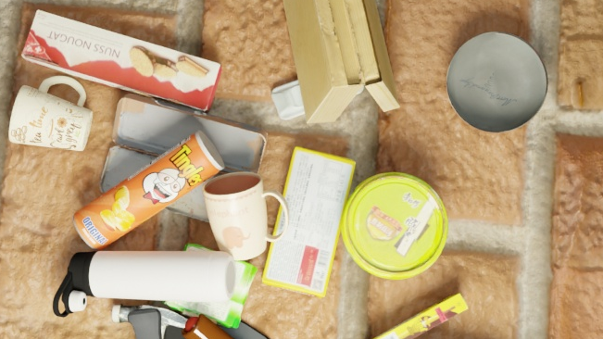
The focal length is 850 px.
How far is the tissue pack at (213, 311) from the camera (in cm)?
118.6
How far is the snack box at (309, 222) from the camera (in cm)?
120.9
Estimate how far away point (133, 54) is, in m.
1.192
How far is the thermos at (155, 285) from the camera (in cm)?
113.8
